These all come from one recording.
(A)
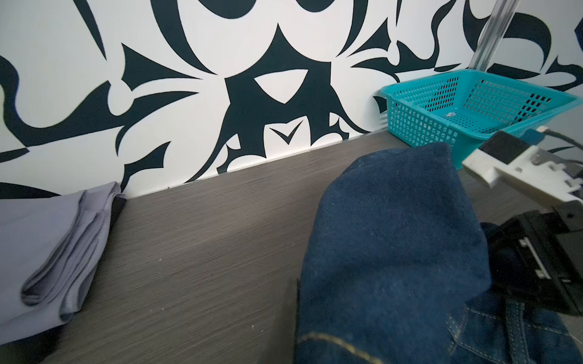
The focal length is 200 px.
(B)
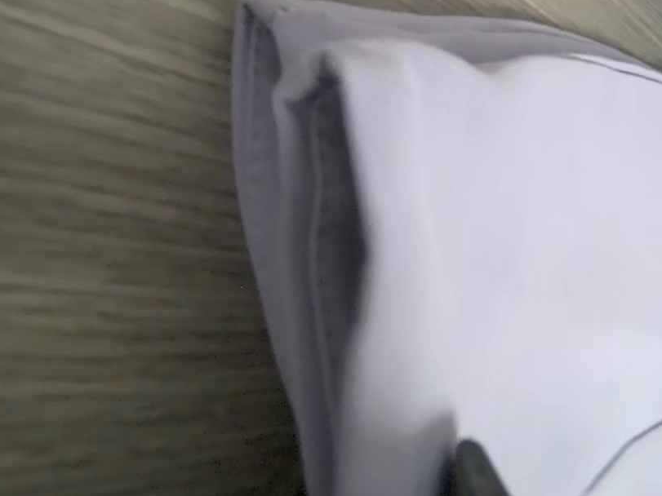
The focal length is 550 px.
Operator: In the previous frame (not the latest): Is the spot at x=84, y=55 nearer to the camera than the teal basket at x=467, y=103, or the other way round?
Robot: spot at x=84, y=55
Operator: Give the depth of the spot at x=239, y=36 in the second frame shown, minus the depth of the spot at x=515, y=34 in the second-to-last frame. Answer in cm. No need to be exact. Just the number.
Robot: -43
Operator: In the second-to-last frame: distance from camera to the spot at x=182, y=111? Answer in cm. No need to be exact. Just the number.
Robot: 39
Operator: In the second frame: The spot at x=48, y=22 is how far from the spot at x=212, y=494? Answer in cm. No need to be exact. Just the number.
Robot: 7
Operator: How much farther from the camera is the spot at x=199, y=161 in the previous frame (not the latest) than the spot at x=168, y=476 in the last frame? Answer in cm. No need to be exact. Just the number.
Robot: 37
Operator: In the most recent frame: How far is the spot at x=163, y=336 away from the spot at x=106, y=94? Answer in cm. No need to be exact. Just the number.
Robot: 3
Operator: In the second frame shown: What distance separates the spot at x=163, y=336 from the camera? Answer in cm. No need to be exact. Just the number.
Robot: 9
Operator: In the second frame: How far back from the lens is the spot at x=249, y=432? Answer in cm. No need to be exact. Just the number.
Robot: 10
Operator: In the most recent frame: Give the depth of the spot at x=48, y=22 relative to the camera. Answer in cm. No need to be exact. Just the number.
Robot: 8
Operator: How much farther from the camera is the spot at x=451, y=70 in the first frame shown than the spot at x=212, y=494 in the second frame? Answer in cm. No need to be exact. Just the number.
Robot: 51
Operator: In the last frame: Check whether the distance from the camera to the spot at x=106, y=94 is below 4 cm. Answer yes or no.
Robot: No
